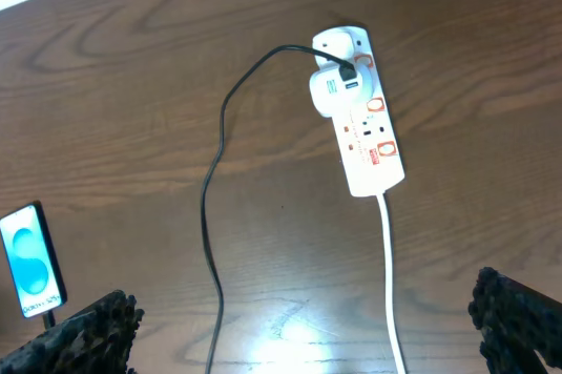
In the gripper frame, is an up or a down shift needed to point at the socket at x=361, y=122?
Shift down.

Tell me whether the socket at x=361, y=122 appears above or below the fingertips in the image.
In the image, the socket at x=361, y=122 is above the fingertips.

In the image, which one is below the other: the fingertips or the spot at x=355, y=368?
In the image, the spot at x=355, y=368 is below the fingertips.

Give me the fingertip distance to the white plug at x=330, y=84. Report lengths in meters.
About 0.319 metres straight-line.

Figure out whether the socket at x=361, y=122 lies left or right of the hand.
That's right.

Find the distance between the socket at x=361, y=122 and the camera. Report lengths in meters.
Around 0.400 metres.

